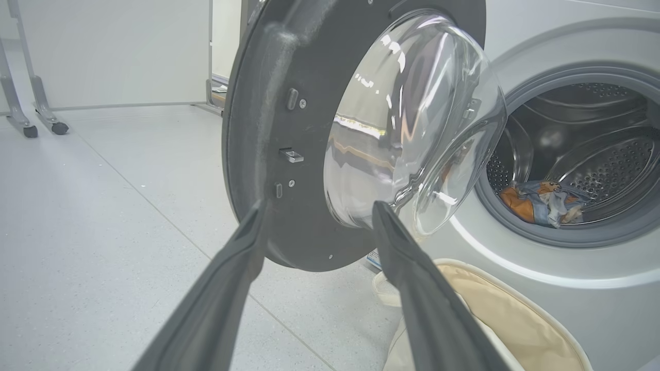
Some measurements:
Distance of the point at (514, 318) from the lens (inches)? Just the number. 20.7
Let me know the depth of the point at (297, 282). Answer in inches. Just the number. 28.1
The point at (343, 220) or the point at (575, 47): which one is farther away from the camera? point at (575, 47)
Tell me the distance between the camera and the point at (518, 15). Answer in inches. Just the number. 16.6
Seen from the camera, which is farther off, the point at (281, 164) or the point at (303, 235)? point at (303, 235)
